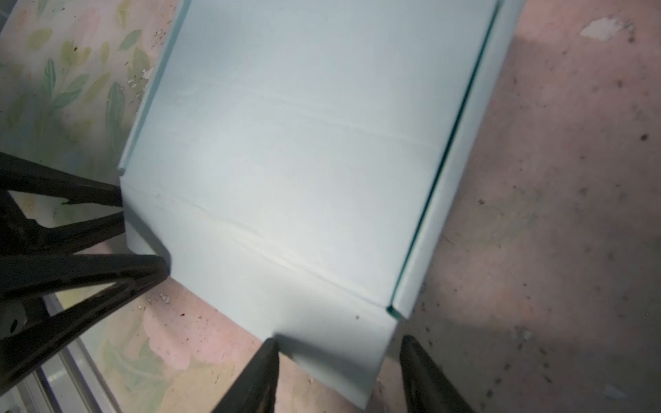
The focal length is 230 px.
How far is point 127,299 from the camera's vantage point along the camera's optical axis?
0.367 feet

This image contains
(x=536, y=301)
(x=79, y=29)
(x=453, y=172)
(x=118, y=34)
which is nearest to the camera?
(x=453, y=172)

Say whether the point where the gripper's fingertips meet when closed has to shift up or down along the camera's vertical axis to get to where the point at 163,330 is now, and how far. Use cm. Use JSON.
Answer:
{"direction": "down", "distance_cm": 1.9}

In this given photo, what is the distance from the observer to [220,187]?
9.9 centimetres

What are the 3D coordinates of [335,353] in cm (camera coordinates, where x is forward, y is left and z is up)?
(8.4, 0.0, -4.6)

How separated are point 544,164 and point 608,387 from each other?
0.082 meters

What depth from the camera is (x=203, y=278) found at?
10.6 centimetres

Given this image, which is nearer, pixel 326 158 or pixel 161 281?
pixel 326 158

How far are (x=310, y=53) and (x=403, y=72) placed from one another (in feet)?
0.126

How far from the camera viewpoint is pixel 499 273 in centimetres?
10.0

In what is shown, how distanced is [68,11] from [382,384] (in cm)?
43.0

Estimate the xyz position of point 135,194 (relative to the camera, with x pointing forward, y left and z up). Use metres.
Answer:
(0.117, 0.102, 0.010)

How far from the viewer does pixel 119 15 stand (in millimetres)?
215

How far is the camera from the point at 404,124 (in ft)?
0.253

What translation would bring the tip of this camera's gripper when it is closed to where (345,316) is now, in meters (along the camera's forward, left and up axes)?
(-0.015, -0.004, 0.018)

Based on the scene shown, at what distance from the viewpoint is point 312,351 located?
88 millimetres

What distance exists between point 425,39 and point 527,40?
0.071 metres

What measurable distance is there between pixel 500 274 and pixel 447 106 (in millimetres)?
71

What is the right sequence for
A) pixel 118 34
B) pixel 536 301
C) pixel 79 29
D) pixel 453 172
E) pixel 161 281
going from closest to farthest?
1. pixel 453 172
2. pixel 536 301
3. pixel 161 281
4. pixel 118 34
5. pixel 79 29

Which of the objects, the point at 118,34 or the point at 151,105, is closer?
the point at 151,105

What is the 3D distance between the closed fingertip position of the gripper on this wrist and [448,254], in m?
0.064

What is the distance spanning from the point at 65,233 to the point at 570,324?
0.248 m

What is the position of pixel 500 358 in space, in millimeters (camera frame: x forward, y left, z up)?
(96, -68, -55)

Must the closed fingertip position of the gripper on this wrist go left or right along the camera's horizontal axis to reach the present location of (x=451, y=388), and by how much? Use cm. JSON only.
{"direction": "right", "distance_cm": 3.4}

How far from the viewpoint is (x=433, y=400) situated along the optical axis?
0.065m

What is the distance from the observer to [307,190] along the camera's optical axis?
0.283ft

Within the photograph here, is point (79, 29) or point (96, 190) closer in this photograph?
point (96, 190)
